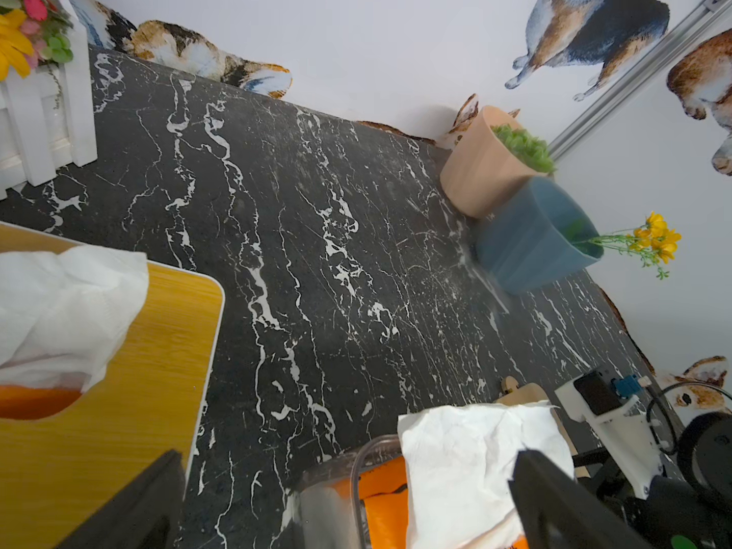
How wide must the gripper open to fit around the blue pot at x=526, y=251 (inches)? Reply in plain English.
The physical width of the blue pot at x=526, y=251 comes out to 6.2 in.
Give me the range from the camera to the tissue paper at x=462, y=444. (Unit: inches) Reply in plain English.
From the lens, the tissue paper at x=462, y=444 is about 8.1 in away.
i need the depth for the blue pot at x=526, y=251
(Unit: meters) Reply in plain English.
Seen from the camera, the blue pot at x=526, y=251 lies at a depth of 0.453 m.
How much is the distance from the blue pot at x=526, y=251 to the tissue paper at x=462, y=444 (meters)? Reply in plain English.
The actual distance between the blue pot at x=526, y=251 and the tissue paper at x=462, y=444 is close to 0.321 m.
